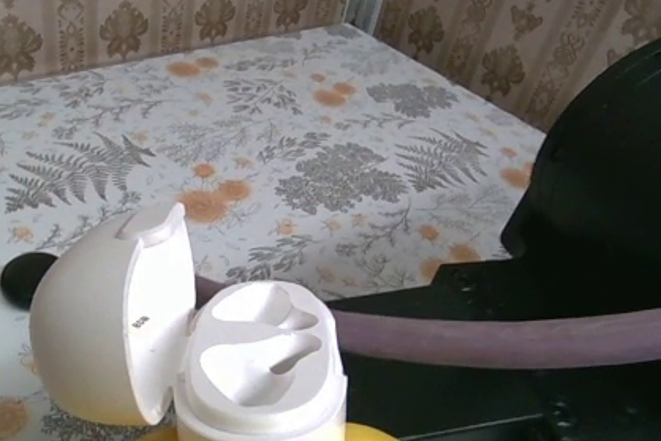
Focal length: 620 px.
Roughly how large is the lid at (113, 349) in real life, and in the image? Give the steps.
Real size ≈ 2.5 cm
Opposite edges: (113, 218), (113, 424)
Apparent size = 424 − 218 = 206 px
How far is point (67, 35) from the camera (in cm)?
71.7
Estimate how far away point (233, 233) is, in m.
0.533
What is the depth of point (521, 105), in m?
0.859
